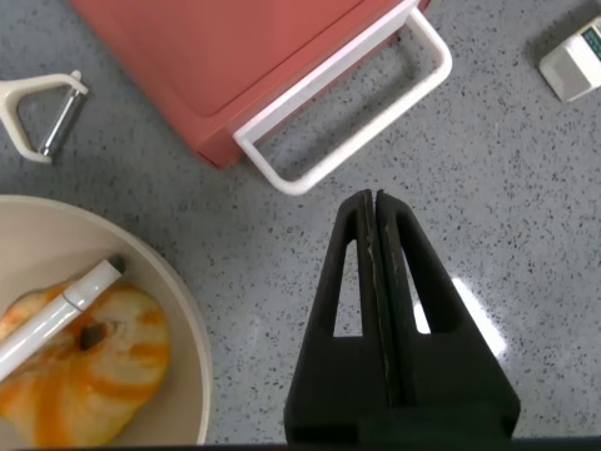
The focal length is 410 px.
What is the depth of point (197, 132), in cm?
22.0
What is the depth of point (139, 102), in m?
0.30
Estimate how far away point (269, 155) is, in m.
0.30
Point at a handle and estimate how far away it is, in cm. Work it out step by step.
Location: (259, 130)
Opposite edges: (261, 169), (435, 30)
Size in the image = √((435 − 261)² + (169 − 30)²) = 223 px
Real size ≈ 14.7 cm
Distance = focal length × real size ÷ size in the image = 410 × 14.7 ÷ 223 = 27.0 cm
